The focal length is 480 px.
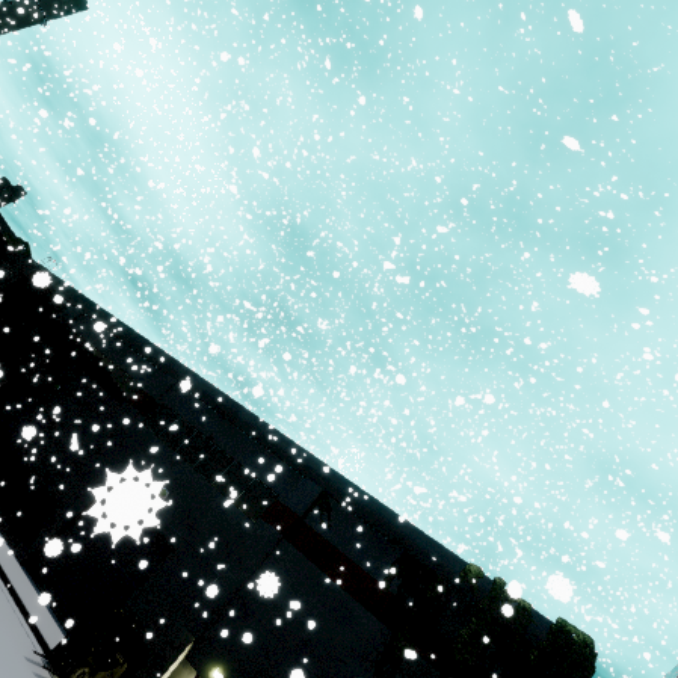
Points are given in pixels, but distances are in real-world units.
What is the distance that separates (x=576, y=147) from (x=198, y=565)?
69.5 ft

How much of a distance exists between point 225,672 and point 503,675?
928 centimetres

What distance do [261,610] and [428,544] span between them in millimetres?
6648

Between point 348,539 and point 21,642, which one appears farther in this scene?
point 348,539

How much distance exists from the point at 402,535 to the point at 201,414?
12.0m

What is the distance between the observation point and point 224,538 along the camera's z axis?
69.0 ft

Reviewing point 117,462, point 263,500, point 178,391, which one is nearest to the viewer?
point 263,500

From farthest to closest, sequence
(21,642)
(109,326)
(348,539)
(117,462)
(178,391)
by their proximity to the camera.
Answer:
1. (109,326)
2. (178,391)
3. (117,462)
4. (348,539)
5. (21,642)

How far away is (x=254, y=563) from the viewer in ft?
65.3

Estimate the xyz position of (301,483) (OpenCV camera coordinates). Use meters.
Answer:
(-1.65, 6.30, 21.94)

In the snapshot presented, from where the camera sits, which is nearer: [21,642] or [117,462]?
[21,642]

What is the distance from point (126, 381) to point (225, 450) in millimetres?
8698

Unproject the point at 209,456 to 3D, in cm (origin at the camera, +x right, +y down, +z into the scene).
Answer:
(-626, 560, 2407)

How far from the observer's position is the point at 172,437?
2521 centimetres

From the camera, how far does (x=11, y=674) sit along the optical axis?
1376 cm

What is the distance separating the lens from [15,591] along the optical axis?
18.3 m

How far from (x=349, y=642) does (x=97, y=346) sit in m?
22.7

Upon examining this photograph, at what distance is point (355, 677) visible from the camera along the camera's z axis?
17038mm

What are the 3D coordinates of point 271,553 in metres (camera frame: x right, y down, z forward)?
(-2.71, 8.52, 20.28)

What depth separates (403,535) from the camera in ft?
64.7

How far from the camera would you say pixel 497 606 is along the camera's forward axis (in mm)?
17485

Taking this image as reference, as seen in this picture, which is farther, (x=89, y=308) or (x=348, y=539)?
(x=89, y=308)

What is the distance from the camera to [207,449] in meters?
24.4
